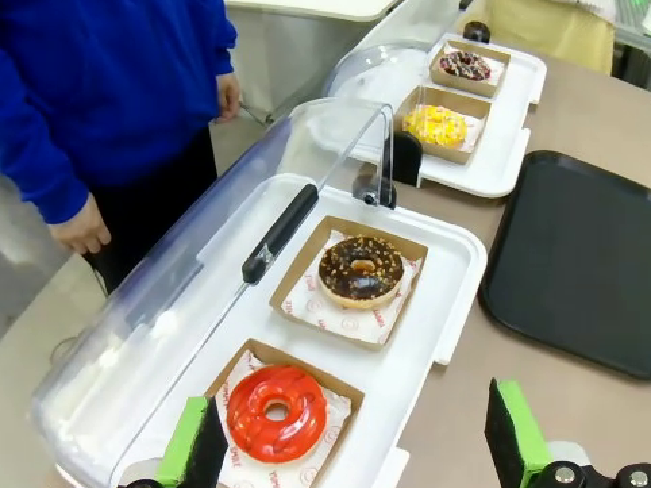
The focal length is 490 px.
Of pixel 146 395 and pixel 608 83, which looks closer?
pixel 146 395

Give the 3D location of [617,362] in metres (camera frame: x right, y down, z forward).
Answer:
(0.327, 0.131, 0.469)

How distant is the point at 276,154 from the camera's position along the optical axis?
17.60 inches

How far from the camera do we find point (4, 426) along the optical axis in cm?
130.4

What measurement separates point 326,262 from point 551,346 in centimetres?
26.7

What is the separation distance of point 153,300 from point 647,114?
94.7 centimetres

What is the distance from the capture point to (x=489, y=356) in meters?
0.488

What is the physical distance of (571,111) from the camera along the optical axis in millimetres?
797

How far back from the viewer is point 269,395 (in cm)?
42.4

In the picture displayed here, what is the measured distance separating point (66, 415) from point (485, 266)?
17.65 inches

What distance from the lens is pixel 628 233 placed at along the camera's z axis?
60.1cm

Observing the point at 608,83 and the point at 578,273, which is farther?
the point at 608,83

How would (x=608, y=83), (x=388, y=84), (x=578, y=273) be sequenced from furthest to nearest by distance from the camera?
(x=608, y=83), (x=388, y=84), (x=578, y=273)

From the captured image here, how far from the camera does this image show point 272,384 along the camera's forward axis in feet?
1.408

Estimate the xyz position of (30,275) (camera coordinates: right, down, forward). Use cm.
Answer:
(-117.5, 11.9, 170.7)

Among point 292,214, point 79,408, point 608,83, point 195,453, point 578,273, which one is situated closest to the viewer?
point 195,453

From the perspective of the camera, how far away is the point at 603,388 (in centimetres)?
45.4

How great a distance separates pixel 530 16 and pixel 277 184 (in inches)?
50.39

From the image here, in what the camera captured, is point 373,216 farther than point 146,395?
Yes

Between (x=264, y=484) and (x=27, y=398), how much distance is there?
1.391 meters

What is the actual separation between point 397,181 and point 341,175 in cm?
7.9

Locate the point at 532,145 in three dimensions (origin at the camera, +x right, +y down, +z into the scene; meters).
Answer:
(0.332, -0.158, 0.727)

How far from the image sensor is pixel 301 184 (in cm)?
40.3
